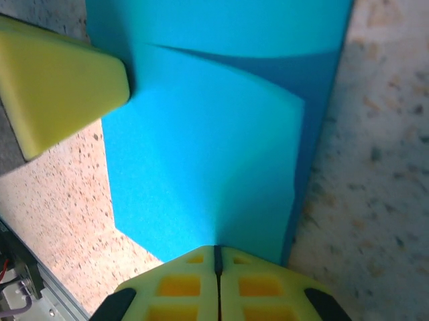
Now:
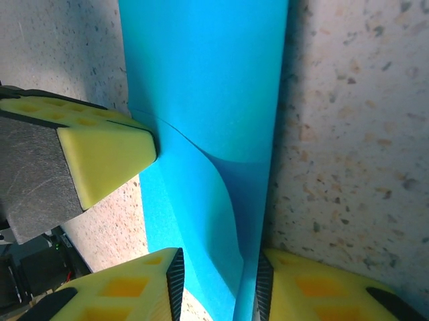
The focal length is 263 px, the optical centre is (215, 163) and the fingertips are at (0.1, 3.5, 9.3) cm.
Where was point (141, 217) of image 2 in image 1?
[103, 180]
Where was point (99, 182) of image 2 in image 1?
[48, 121]
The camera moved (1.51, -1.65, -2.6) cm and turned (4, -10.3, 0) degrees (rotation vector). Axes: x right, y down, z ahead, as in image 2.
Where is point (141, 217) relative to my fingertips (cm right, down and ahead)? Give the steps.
Match in image 1: (103, 180)
Lens distortion: small
Corrected for the turn = (103, 180) rotated by (-4, 10.3, 0) degrees = (155, 197)
Shift in y = 197 - 217 = -20 px
Pixels from centre = 197 - 163 = 34 px
Depth = (focal length * move down - pixels from centre * move ahead) / shift = (263 * (-1.65) - 34 * (-2.6)) / (-20) = (-433.95 - (-88.4)) / (-20) = -345.55 / (-20) = 17.3 cm
Right of the camera = (x - centre x) * depth / focal length = (141 - 215) * 17.3 / 263 = -4.9 cm
Down from the camera = (y - centre y) * depth / focal length = (217 - 163) * 17.3 / 263 = 3.6 cm
From the fingertips = (right, down, depth) - fingertips = (-4.9, 3.6, 17.3) - (0.1, 3.5, 9.3) = (-5.0, 0.1, 8.0) cm
Would the fingertips close on that exact spot? no
